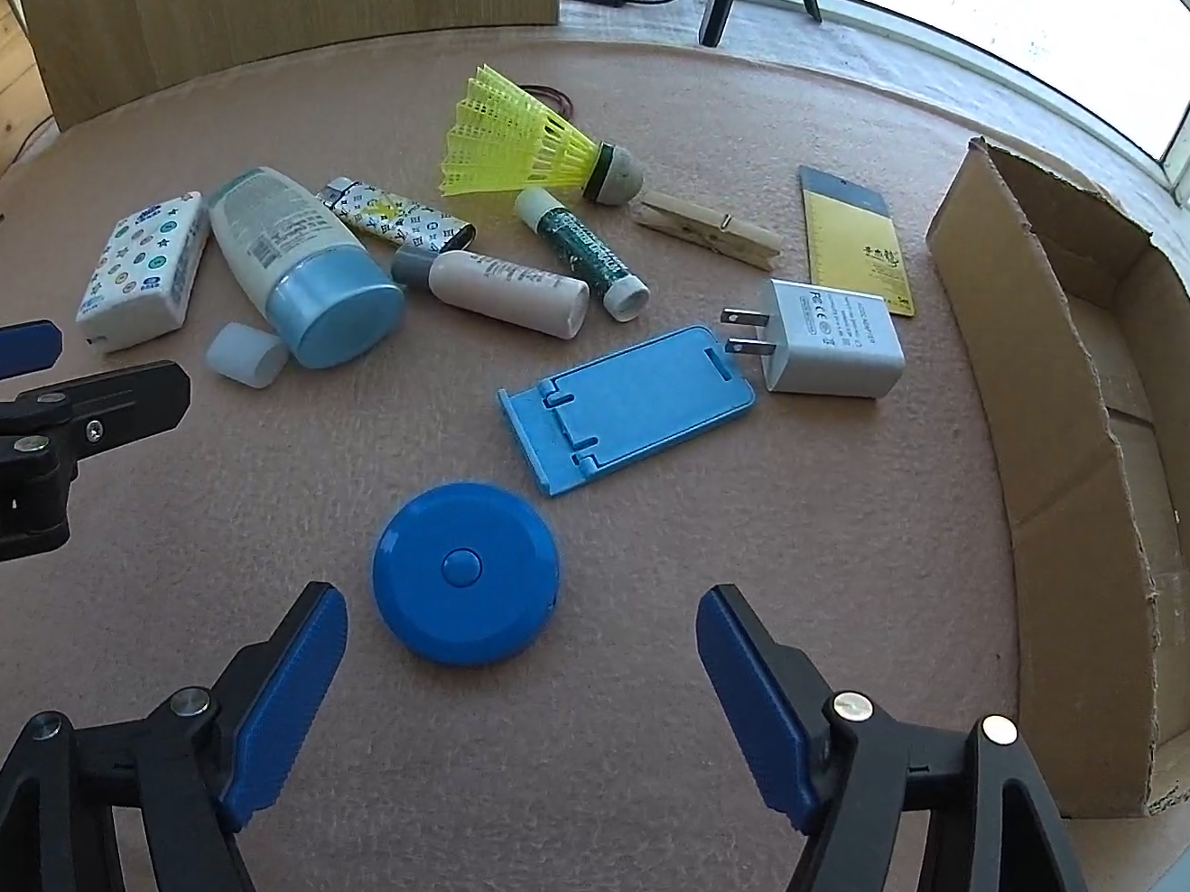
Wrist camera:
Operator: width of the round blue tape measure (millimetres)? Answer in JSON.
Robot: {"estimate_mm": 49}
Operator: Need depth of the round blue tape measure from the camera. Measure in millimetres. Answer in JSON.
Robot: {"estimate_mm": 141}
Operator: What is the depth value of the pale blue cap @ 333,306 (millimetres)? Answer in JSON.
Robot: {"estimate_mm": 168}
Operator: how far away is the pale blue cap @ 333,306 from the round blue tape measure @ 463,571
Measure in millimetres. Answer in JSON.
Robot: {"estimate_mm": 93}
